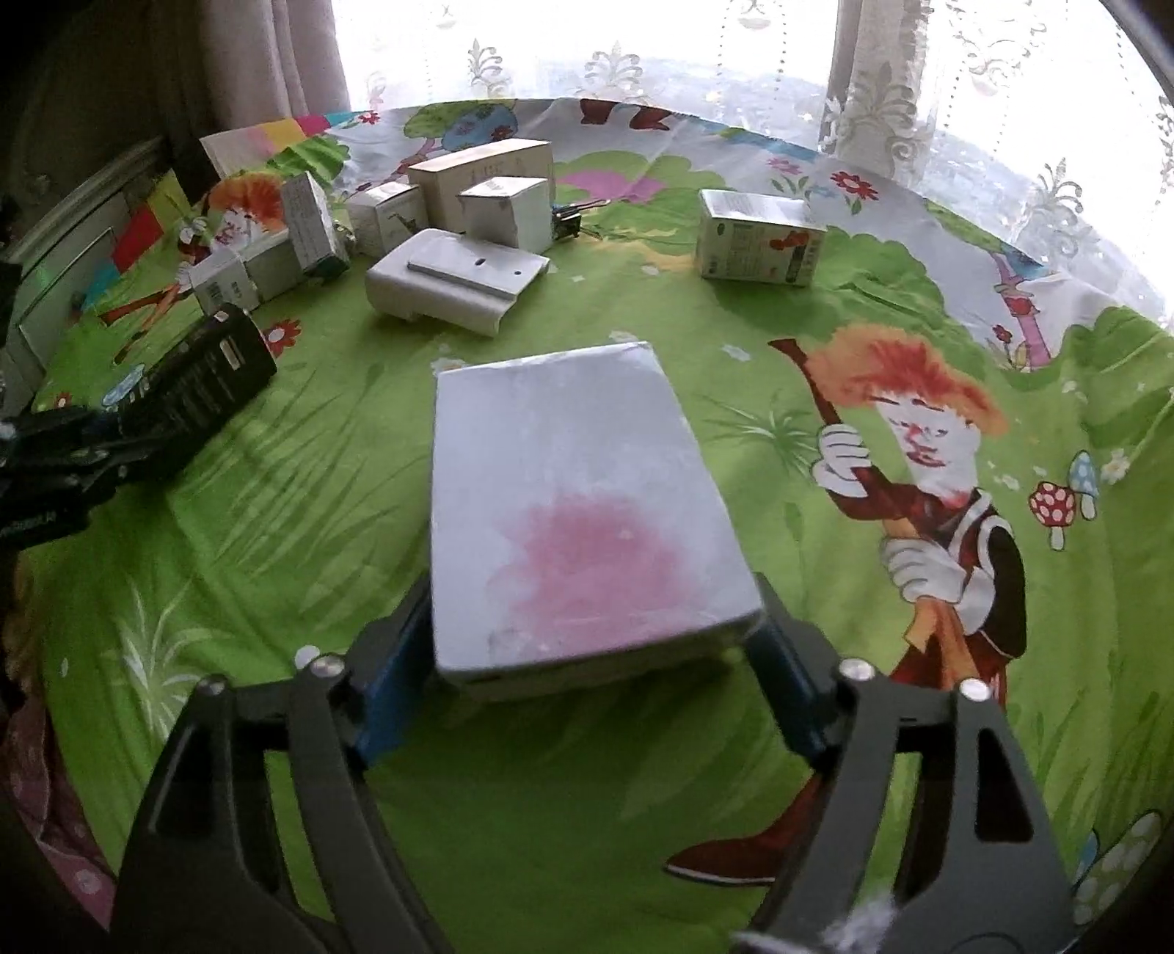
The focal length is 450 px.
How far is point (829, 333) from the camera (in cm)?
19.9
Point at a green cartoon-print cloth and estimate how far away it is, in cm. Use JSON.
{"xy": [536, 820], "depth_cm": 8.3}
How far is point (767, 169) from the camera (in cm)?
29.3
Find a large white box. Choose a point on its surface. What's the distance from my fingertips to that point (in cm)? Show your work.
Where the fingertips would meet: at (595, 586), depth ~ 12.9 cm
Large white box: at (588, 558), depth ~ 9.0 cm
Ahead = object depth - fingertip depth = 9.0 - 12.9 = -3.9 cm
Right of the fingertips ~ -0.2 cm
Down from the fingertips ~ -1.7 cm
Straight-line distance = sqrt(ahead**2 + right**2 + down**2) = sqrt((-3.9)**2 + (-0.2)**2 + (-1.7)**2) = 4.3 cm
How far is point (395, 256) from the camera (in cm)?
20.0
